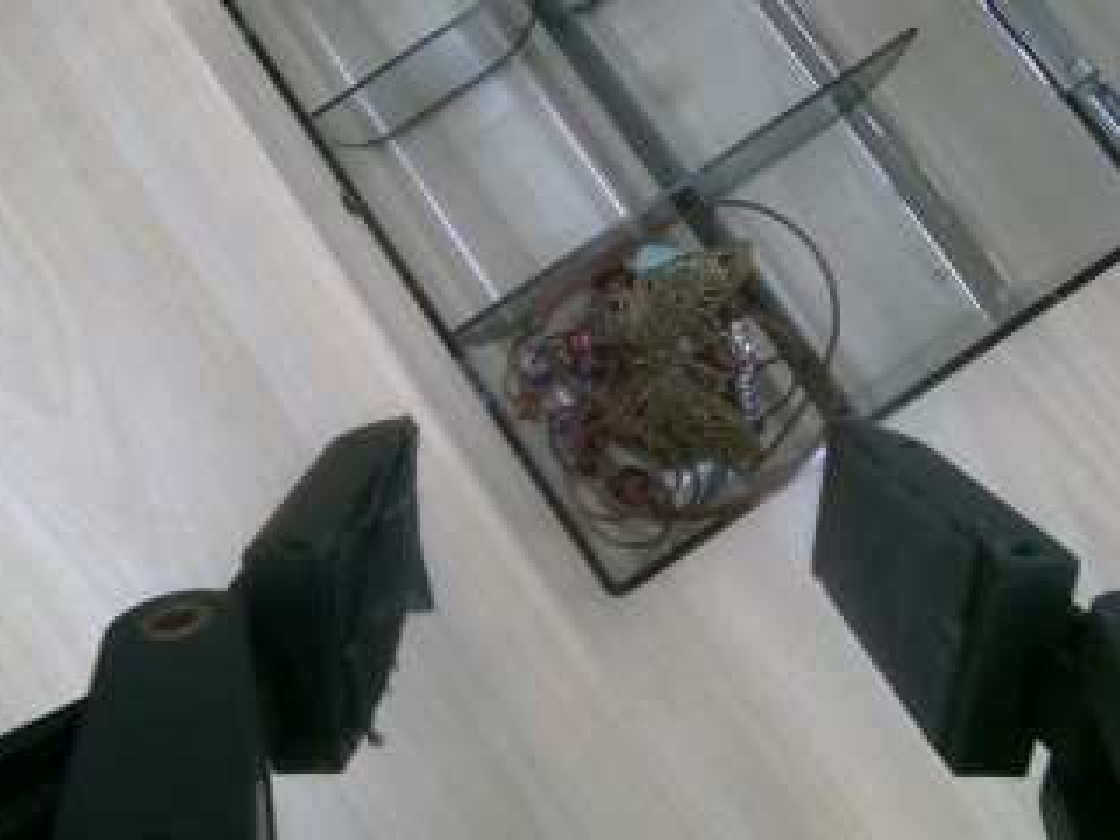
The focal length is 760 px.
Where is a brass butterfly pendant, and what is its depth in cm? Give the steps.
Pixel: (656, 323)
Opposite edges: (669, 263), (676, 459)
Apparent span = sqrt((676 - 669)^2 + (459 - 263)^2) = 196 px
Real span ≈ 4.3 cm
Depth = focal length * real span / apparent span = 760 * 4.3 / 196 = 16.7 cm
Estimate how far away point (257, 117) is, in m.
0.196
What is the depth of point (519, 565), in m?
0.183
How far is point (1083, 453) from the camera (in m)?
0.181
